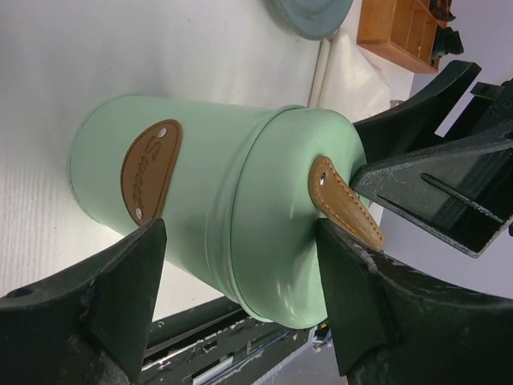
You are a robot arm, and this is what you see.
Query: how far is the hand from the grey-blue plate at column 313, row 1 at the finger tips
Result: 33.1 cm
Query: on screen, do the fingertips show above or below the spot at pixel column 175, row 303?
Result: above
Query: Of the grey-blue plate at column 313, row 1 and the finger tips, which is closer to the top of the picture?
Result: the grey-blue plate at column 313, row 1
